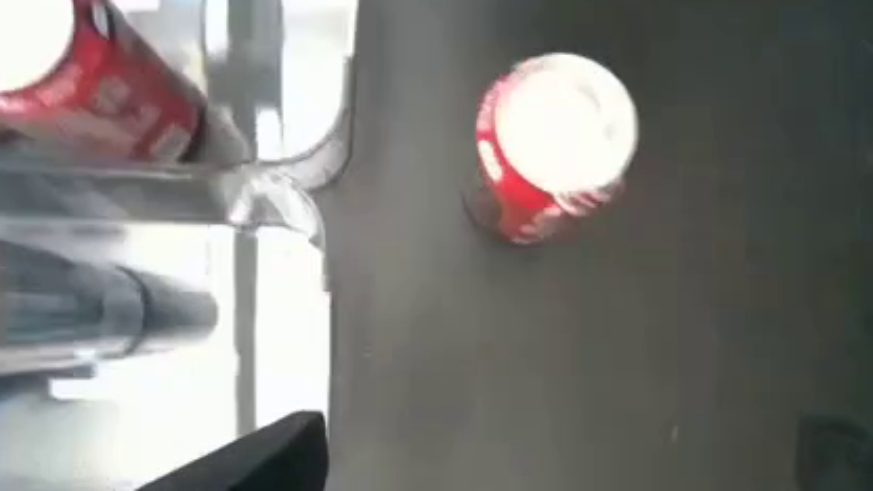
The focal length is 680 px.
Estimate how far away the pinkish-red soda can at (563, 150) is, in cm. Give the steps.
Physical size: about 6.1 cm
Edges: (476, 139), (630, 160)
Size in the image = sqrt((630 - 476)^2 + (160 - 139)^2) = 155 px
Depth = focal length * physical size / size in the image = 680 * 6.1 / 155 = 26.8 cm
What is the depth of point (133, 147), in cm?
30.6
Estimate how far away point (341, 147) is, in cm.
36.5
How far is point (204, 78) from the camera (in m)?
0.356
